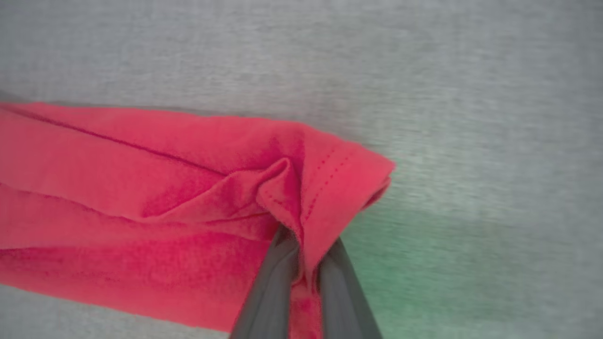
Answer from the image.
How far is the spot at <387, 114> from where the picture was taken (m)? Approximately 0.115 meters.
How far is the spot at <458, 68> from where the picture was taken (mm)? It's about 114 millimeters away.
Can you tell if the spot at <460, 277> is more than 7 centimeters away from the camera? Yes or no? yes
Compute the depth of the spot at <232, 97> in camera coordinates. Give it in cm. It's 12.4 centimeters away.
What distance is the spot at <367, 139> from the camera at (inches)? Looks like 4.6 inches.
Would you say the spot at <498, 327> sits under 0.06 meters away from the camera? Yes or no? no
